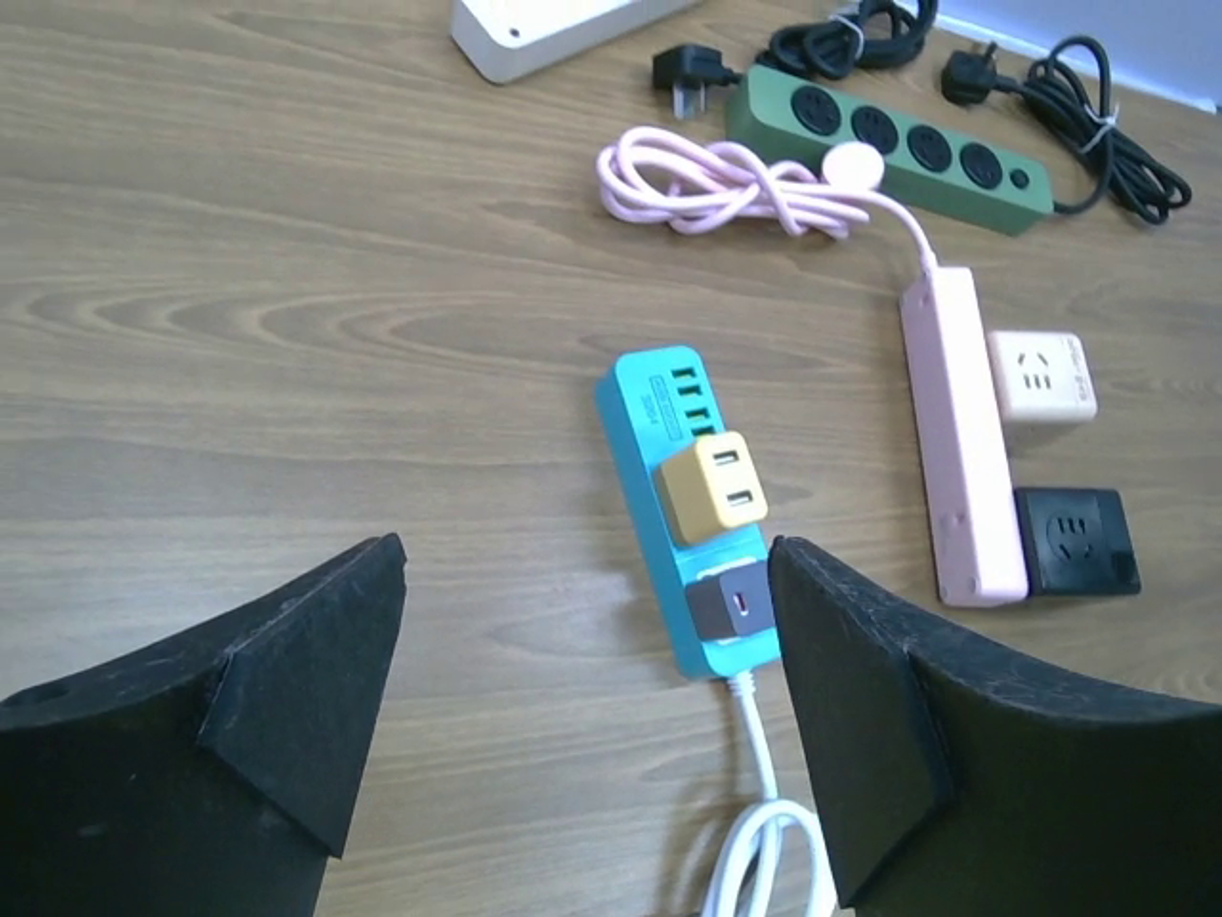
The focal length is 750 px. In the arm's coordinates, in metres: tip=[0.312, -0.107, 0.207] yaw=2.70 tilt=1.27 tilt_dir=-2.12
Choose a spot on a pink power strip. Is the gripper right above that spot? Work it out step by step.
Pink power strip: at (969, 491)
Where the gripper would land: (445, 658)
Error right in the picture: about 0.264 m
Error up in the picture: about 0.093 m
Picture right, in the arm's axes = (cos(yaw), sin(yaw)) = (cos(2.70), sin(2.70)) = (-0.904, 0.427)
Picture up, in the arm's axes = (-sin(yaw), cos(yaw)) = (-0.427, -0.904)
Move = error right * picture right + error up * picture up = 0.264 * (-0.904, 0.427) + 0.093 * (-0.427, -0.904) = (-0.278, 0.029) m
Target = tip + move = (0.312, -0.107) + (-0.278, 0.029) = (0.034, -0.078) m
Length of the move = sqrt((-0.278)^2 + 0.029^2) = 0.280 m
Lined up (within 0.02 m)? 0.280 >= 0.02, so no
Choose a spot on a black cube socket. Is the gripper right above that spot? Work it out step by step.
Black cube socket: at (1072, 526)
Where the gripper would land: (445, 658)
Error right in the picture: about 0.313 m
Error up in the picture: about 0.073 m
Picture right, in the arm's axes = (cos(yaw), sin(yaw)) = (cos(2.70), sin(2.70)) = (-0.904, 0.427)
Picture up, in the arm's axes = (-sin(yaw), cos(yaw)) = (-0.427, -0.904)
Move = error right * picture right + error up * picture up = 0.313 * (-0.904, 0.427) + 0.073 * (-0.427, -0.904) = (-0.314, 0.068) m
Target = tip + move = (0.312, -0.107) + (-0.314, 0.068) = (-0.002, -0.039) m
Length of the move = sqrt((-0.314)^2 + 0.068^2) = 0.321 m
Lined up (within 0.02 m)? 0.321 >= 0.02, so no
